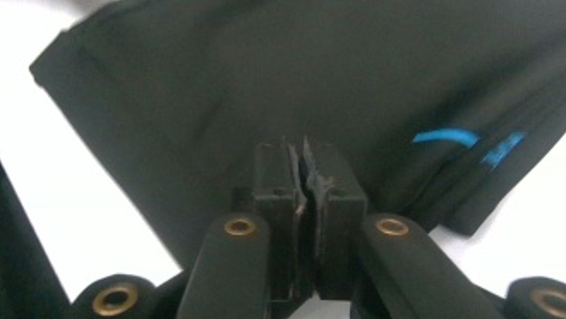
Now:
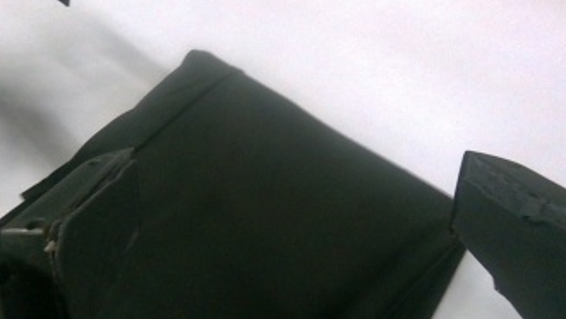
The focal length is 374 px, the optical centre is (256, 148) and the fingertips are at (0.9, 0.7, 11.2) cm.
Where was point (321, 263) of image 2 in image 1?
[434, 65]
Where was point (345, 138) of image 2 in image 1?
out of view
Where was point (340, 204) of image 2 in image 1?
[455, 11]
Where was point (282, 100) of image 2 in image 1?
out of view
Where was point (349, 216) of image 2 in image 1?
[466, 22]
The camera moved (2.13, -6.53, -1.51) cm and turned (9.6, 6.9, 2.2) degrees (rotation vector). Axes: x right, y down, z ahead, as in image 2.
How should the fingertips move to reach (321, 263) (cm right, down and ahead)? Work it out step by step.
Match in image 1: (434, 65)
Lens distortion: small
Corrected for the turn = (434, 65) rotated by (-9.6, -6.9, -2.2) degrees = (376, 126)
Parallax in y = 126 − 263 = -137 px
Pixels from centre = 126 − 148 = -22 px
Depth = (focal length × move down − pixels from centre × move ahead) ÷ parallax = (374 × (-6.53) − (-22) × (-1.51)) ÷ (-137) = (-2442.22 − 33.22) ÷ (-137) = -2475.44 ÷ (-137) = 18.1 cm
Right of the camera = (x − centre x) × depth ÷ focal length = (321 − 256) × 18.1 ÷ 374 = 3.1 cm
Down from the camera = (y − centre y) × depth ÷ focal length = (263 − 148) × 18.1 ÷ 374 = 5.6 cm
Offset = (right, down, depth) − fingertips = (3.1, 5.6, 18.1) − (0.9, 0.7, 11.2) = (2.2, 4.9, 6.9) cm
Between the fingers? no
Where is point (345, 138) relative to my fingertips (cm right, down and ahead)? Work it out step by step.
Match in image 1: out of view, so can't triangulate
Estimated depth ≈ 22.9 cm
Right of the camera = (x − centre x) × depth ÷ focal length = (345 − 256) × 22.9 ÷ 374 = 5.4 cm
Down from the camera = (y − centre y) × depth ÷ focal length = (138 − 148) × 22.9 ÷ 374 = -0.6 cm
Offset = (right, down, depth) − fingertips = (5.4, -0.6, 22.9) − (0.9, 0.7, 11.2) = (4.5, -1.3, 11.7) cm
Between the fingers? no
